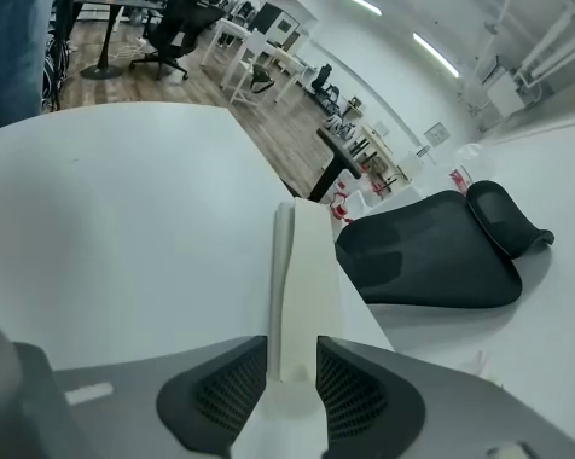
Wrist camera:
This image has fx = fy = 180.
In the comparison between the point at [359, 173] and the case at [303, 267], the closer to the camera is the case at [303, 267].
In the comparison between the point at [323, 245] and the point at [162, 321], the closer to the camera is the point at [162, 321].
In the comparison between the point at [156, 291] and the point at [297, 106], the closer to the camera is the point at [156, 291].
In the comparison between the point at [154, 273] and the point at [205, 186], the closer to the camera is the point at [154, 273].
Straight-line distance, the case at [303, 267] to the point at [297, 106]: 393 centimeters.
